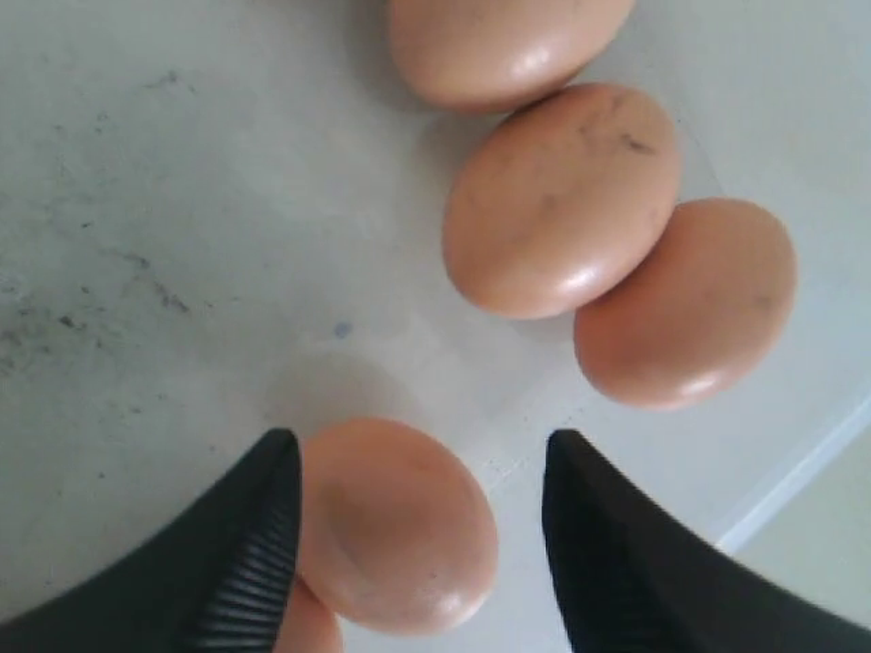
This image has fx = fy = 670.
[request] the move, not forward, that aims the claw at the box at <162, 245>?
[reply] 6.0 cm left, then 3.0 cm up
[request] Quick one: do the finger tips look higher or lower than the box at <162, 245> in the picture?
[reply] Lower
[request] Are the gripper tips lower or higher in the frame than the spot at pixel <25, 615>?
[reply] Higher
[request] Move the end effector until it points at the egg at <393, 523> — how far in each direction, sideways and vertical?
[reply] 0.7 cm left, then 1.6 cm down
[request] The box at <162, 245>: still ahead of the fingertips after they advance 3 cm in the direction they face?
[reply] Yep
